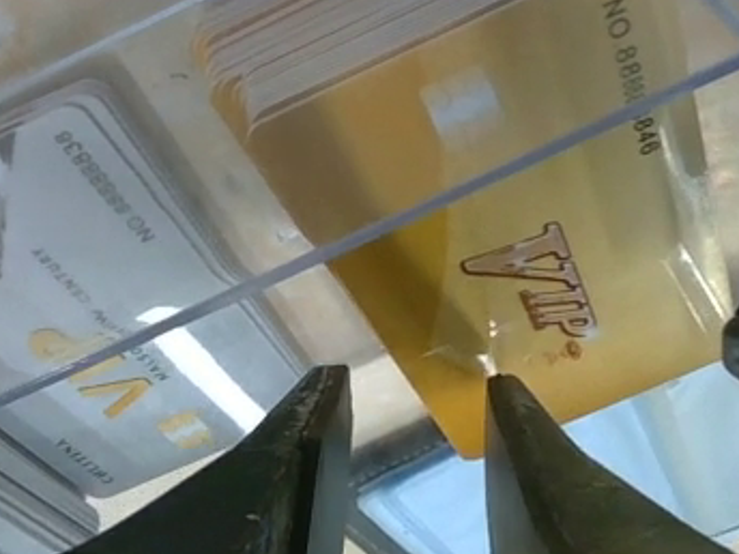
How far does the spot at x=471, y=413 lie from the point of view of this shot (mm)? Answer in a sentence. -> It's roughly 154mm from the lens.
How far does the spot at x=306, y=413 lie from the point of view of this shot (mm)? Answer in a sentence. -> It's roughly 122mm from the lens.
How far does the spot at x=142, y=372 lie from the point of view of this shot (mm)? Answer in a sentence. -> It's roughly 178mm from the lens.
